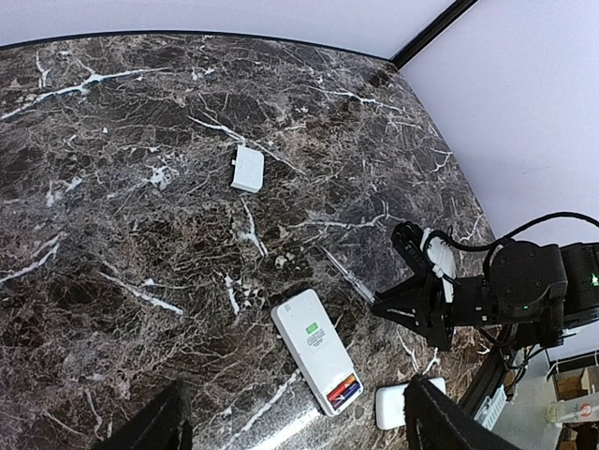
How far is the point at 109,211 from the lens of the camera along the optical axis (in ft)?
0.899

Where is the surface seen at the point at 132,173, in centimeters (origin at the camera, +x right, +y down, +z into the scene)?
(-16.3, -5.3, 29.9)

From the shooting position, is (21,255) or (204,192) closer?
(21,255)

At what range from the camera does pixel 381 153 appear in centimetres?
54.6

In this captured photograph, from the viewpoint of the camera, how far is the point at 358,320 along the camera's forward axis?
0.378 m

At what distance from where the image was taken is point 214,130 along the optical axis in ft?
1.234

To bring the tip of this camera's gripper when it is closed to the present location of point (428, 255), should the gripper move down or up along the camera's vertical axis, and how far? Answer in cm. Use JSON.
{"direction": "up", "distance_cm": 2.5}

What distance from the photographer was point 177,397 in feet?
0.267

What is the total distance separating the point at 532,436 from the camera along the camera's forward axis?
0.505 m

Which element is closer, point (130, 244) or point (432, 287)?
point (130, 244)

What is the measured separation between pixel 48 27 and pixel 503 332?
97.3cm

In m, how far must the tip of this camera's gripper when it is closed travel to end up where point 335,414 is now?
0.253

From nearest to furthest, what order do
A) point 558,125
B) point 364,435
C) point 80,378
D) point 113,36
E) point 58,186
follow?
point 80,378
point 58,186
point 364,435
point 113,36
point 558,125

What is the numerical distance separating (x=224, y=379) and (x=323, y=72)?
1.751 feet

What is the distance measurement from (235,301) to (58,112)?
11.24 inches

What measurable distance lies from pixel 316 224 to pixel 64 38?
1.423ft

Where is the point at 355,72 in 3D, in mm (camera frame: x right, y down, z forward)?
(137, -329, 629)

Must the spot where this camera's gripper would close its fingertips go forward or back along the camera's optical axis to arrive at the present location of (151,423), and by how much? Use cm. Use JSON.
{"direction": "back", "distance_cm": 2.7}

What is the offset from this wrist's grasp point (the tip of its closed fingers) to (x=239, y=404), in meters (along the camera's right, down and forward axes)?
(-0.052, 0.113, 0.175)

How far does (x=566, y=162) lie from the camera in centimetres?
56.6

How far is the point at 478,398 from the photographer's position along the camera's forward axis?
1.459 feet

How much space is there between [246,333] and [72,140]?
27.0 centimetres

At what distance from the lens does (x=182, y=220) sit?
0.312 meters

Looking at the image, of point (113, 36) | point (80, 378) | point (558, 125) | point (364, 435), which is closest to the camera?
point (80, 378)

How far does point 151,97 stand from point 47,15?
0.211 metres

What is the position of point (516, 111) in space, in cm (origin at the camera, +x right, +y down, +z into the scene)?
(56.6, -28.9, 63.7)

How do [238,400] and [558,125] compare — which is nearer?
[238,400]
